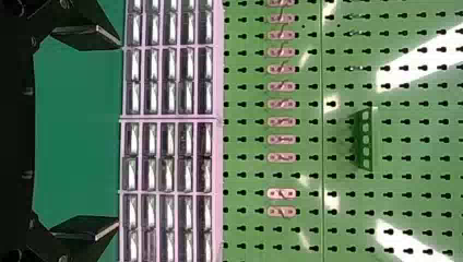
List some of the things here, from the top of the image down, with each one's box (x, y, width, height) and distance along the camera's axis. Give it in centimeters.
- green perforated panel: [223, 0, 240, 262], 64.5 cm
- pink plastic clip: [269, 13, 27, 11], 67.1 cm
- silver metal part: [147, 14, 12, 32], 53.7 cm
- pink plastic clip: [269, 31, 27, 9], 67.1 cm
- silver metal part: [204, 47, 9, 33], 52.7 cm
- pink plastic clip: [268, 48, 28, 10], 66.7 cm
- silver metal part: [146, 49, 12, 33], 53.5 cm
- pink plastic clip: [268, 64, 28, 10], 66.8 cm
- pink plastic clip: [268, 82, 28, 10], 66.5 cm
- silver metal part: [146, 82, 12, 33], 53.2 cm
- pink plastic clip: [268, 99, 29, 10], 66.3 cm
- pink plastic clip: [268, 117, 29, 10], 66.1 cm
- silver metal part: [126, 123, 13, 32], 53.0 cm
- pink plastic clip: [268, 135, 28, 10], 65.8 cm
- pink plastic clip: [268, 153, 29, 10], 65.7 cm
- silver metal part: [124, 158, 14, 32], 52.6 cm
- pink plastic clip: [266, 188, 30, 12], 65.2 cm
- silver metal part: [142, 195, 14, 34], 52.1 cm
- pink plastic clip: [268, 206, 29, 12], 64.5 cm

